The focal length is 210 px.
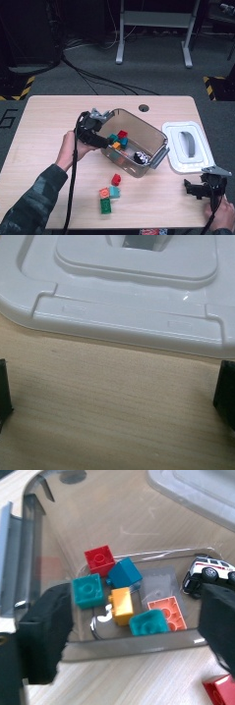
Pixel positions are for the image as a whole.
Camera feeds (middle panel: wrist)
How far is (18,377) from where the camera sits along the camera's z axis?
97 millimetres

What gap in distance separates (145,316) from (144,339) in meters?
0.011

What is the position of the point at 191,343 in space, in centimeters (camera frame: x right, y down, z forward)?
(3.5, -0.4, 10.6)

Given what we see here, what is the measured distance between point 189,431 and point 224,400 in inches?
0.87

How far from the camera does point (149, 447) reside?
0.090 m

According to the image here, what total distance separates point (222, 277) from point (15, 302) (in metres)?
0.118

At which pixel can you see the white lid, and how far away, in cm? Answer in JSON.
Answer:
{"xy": [140, 308], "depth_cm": 11.0}

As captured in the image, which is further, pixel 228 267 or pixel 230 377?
pixel 228 267

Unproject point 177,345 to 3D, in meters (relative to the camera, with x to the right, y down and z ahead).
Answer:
(0.029, -0.004, 0.107)

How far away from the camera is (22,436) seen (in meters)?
0.086

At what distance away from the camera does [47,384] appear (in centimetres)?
9.7

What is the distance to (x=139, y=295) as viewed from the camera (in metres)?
0.120

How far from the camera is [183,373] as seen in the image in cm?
10.7

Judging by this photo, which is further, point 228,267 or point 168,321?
point 228,267

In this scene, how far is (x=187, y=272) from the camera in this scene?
124 mm

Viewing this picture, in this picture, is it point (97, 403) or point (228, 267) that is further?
point (228, 267)

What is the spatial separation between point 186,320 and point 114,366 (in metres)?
0.042

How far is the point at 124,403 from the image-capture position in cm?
9.7
